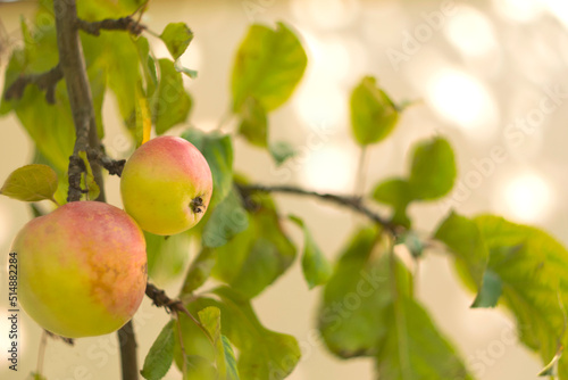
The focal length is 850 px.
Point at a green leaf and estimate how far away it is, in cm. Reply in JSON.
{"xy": [357, 298], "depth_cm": 54.7}
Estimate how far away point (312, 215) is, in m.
0.810
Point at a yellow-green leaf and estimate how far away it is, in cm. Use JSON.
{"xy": [267, 66], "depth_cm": 54.7}
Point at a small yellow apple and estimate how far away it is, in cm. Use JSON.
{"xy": [81, 269], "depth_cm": 35.0}
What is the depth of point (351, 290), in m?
0.549
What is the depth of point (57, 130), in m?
0.488
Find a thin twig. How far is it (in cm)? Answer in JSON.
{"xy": [327, 197], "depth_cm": 52.0}
